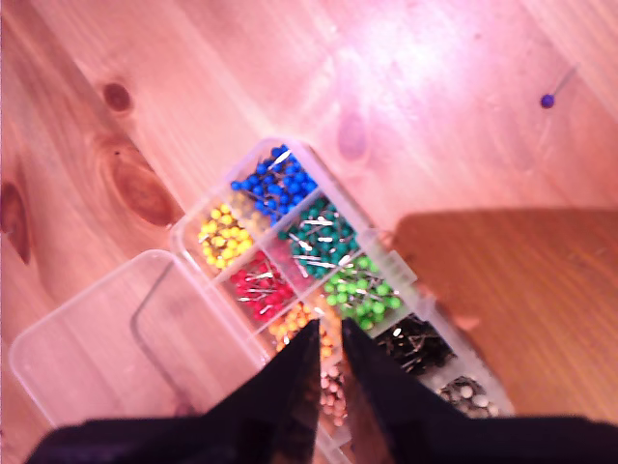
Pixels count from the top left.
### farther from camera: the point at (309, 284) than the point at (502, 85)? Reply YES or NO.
YES

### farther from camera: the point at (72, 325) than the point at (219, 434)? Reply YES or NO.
YES

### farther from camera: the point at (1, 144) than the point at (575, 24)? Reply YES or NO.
YES

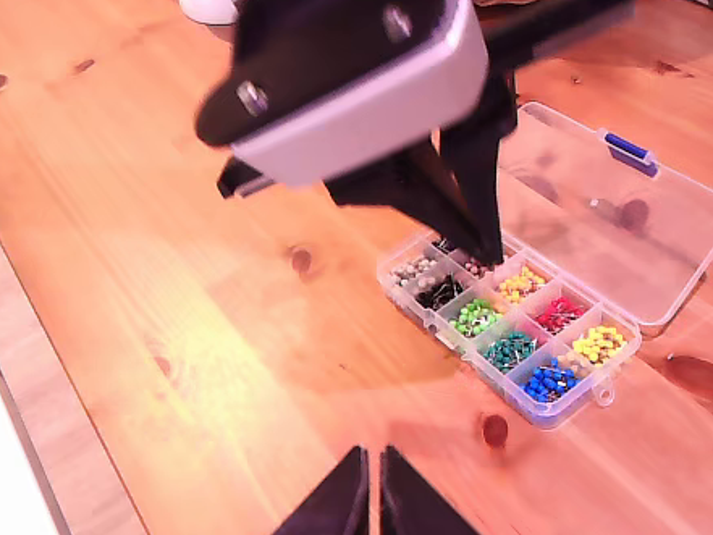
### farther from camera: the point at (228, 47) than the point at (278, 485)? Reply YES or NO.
YES

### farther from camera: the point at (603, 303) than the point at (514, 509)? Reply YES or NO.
YES

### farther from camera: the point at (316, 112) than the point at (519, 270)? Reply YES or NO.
NO

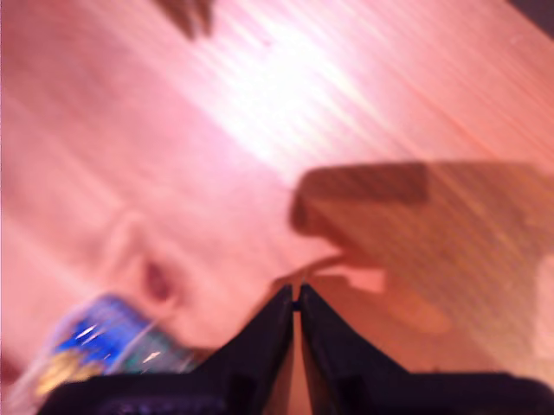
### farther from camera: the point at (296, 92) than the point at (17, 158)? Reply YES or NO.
NO

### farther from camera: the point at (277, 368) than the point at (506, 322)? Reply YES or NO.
NO

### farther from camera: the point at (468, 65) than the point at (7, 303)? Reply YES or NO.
NO

